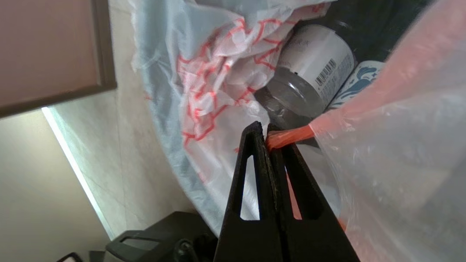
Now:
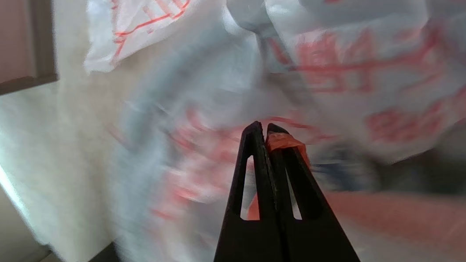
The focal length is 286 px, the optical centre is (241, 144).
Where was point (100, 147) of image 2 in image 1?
[150, 140]
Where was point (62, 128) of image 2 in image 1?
[123, 129]
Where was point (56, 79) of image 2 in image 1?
[116, 86]
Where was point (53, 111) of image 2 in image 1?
[115, 116]
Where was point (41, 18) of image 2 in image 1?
[103, 37]
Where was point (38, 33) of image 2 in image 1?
[101, 49]
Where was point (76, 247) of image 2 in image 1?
hidden
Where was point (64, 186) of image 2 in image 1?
[127, 184]
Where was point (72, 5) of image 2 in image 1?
[123, 21]
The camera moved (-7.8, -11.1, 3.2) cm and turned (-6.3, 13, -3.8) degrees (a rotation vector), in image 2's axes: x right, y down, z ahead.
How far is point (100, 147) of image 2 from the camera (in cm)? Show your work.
Same point in image 1: (150, 140)
Lens distortion: small
With the camera's turn undone = (150, 140) rotated by (6.3, -13, 3.8) degrees = (72, 97)
Parallax in y = 97 - 147 = -50 px
Pixels from centre = 97 - 144 = -47 px
Depth = (focal length × move down - pixels from centre × move ahead) / parallax = (286 × (-11.1) - (-47) × 3.2) / (-50) = (-3174.6 - (-150.4)) / (-50) = -3024.2 / (-50) = 60.5 cm
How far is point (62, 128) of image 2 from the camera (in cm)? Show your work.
Same point in image 1: (123, 129)
Lens distortion: small
With the camera's turn undone = (123, 129) rotated by (6.3, -13, 3.8) degrees = (38, 81)
Parallax in y = 81 - 128 = -47 px
Pixels from centre = 81 - 144 = -63 px
Depth = (focal length × move down - pixels from centre × move ahead) / parallax = (286 × (-11.1) - (-63) × 3.2) / (-47) = (-3174.6 - (-201.6)) / (-47) = -2973 / (-47) = 63.3 cm
